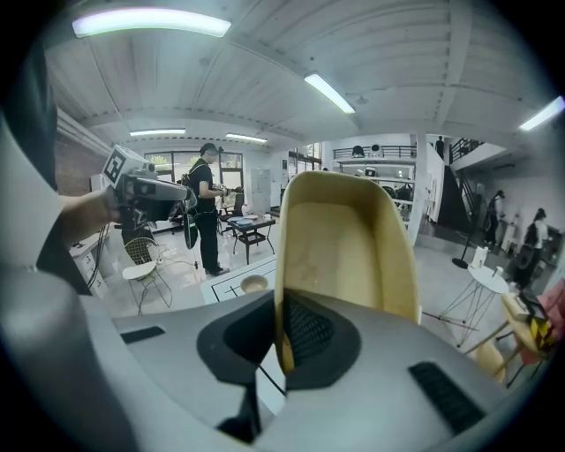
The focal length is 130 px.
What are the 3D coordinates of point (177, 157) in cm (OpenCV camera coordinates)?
(-353.2, -223.7, 357.6)

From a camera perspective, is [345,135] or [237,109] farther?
[345,135]

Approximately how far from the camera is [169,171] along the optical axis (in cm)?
349.6

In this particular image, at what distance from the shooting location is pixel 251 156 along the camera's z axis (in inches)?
199.01

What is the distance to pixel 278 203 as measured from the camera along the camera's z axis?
6.02m

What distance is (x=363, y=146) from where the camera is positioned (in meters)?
6.18

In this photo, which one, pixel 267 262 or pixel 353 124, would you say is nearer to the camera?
pixel 267 262

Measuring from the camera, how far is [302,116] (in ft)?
8.45

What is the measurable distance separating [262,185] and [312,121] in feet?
10.02

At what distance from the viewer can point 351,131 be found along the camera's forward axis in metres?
2.88

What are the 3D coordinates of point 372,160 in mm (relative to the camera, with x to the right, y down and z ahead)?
(1957, -1353, 2371)

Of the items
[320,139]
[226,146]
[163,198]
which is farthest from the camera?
[226,146]

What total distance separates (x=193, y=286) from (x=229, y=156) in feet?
15.80

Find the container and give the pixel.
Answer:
(347, 247)

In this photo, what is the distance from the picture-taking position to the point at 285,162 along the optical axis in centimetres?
583.8

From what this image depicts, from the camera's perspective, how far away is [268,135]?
369.9cm

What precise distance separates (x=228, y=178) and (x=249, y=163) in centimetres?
105.5

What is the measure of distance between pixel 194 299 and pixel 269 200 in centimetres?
469.8
